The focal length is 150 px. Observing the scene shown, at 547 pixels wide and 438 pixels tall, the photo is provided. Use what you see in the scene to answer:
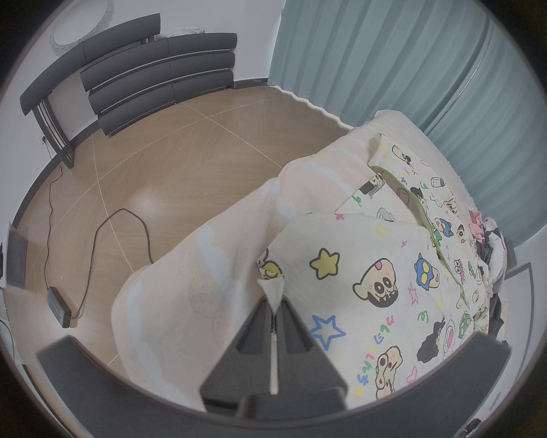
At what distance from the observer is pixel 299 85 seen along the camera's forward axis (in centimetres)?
120.7

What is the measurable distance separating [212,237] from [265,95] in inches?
64.10

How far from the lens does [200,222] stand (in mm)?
536

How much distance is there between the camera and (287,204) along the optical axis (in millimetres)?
136

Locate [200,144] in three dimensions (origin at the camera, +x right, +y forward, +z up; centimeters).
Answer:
(-40.7, 72.3, 41.9)

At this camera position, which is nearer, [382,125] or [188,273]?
[188,273]

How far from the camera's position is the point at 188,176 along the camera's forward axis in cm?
61.5

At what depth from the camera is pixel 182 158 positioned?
65.7 centimetres

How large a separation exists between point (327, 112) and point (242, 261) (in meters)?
1.71

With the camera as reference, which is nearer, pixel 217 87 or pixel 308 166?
pixel 308 166

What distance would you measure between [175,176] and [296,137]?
77.8cm

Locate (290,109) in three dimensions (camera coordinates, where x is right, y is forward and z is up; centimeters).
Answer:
(15.8, 112.9, 97.9)

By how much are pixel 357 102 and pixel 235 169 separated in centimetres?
128.2

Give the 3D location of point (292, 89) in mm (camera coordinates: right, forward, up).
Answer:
(215, 1285, 1417)

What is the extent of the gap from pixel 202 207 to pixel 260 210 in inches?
20.27

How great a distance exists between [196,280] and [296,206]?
10.2 centimetres

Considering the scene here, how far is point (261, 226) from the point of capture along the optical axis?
0.12m

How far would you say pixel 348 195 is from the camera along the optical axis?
0.15 metres

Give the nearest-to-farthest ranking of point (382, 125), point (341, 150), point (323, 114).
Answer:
point (341, 150)
point (382, 125)
point (323, 114)

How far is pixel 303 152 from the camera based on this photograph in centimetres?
85.6

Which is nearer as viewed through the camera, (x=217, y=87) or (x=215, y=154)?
(x=215, y=154)

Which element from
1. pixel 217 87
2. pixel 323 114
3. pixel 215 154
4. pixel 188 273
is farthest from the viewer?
pixel 323 114

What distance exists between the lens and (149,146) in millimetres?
652
